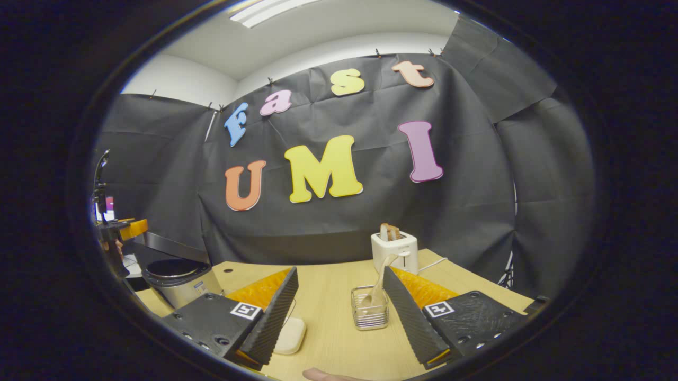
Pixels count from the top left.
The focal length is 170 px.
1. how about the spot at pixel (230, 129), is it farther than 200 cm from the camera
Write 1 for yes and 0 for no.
0
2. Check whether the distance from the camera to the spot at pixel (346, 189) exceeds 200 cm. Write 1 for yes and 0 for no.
0
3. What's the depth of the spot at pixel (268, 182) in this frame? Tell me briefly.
82.3 cm from the camera.
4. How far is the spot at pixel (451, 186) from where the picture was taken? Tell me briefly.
Maybe 63.6 cm.
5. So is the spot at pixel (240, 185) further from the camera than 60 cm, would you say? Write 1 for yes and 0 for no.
1
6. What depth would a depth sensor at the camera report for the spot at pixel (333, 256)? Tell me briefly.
76.3 cm, roughly.
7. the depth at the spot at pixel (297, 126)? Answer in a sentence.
It's about 79.0 cm away.
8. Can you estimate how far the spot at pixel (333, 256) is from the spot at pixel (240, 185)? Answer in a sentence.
That's roughly 65.8 cm.
